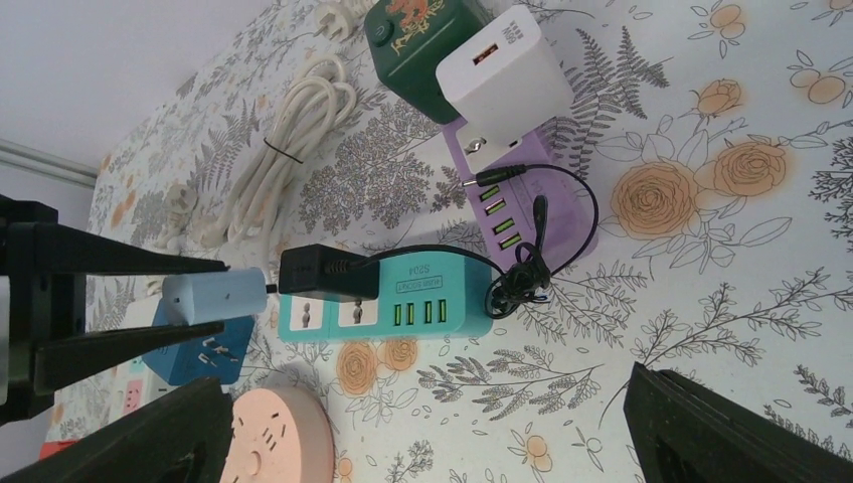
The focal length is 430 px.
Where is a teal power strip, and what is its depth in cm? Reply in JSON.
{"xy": [434, 282], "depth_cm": 24.4}
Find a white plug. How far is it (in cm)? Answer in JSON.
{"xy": [505, 62], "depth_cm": 18.7}
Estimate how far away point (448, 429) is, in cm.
25.1
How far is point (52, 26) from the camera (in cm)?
51.2
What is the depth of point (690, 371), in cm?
19.0
